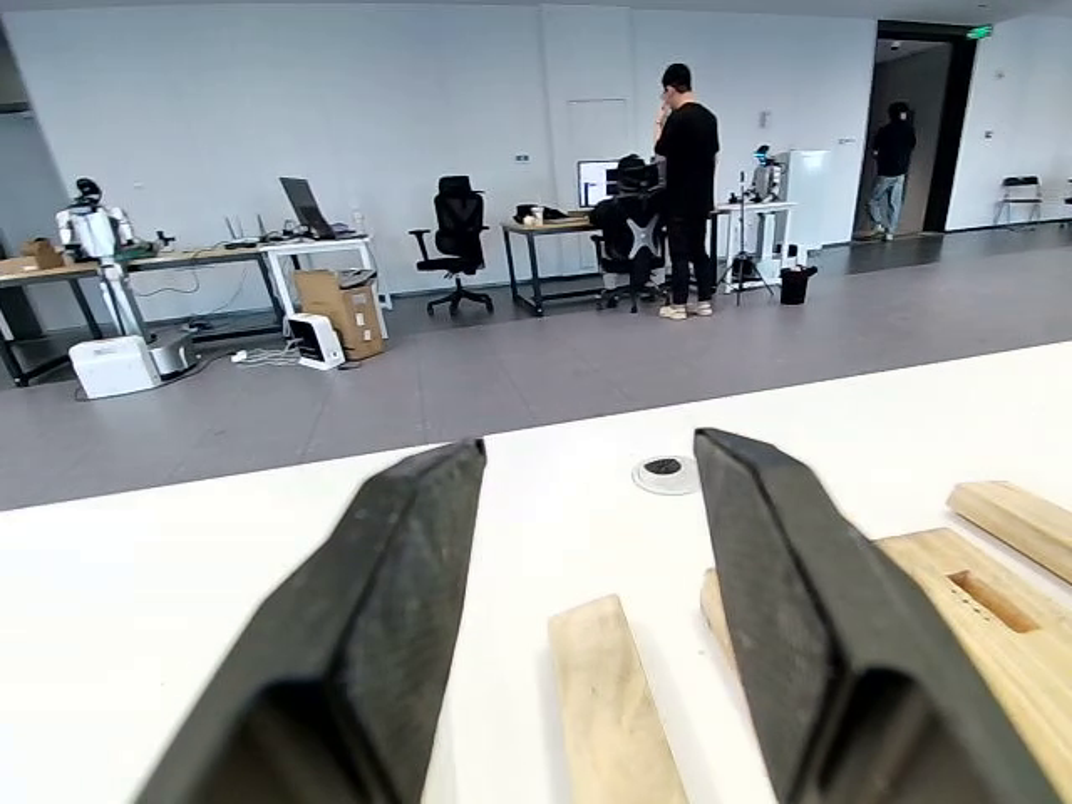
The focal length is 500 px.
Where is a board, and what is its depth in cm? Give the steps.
Location: (620, 754)
Edge pixels: (564, 725), (652, 697)
Apparent span = √((652 - 564)² + (725 - 697)²) = 92 px
Physical span ≈ 3.4 cm
Distance = focal length × physical span / apparent span = 500 × 3.4 / 92 = 18.5 cm
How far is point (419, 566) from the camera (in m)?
0.069
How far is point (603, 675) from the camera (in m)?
0.202
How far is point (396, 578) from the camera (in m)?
0.062
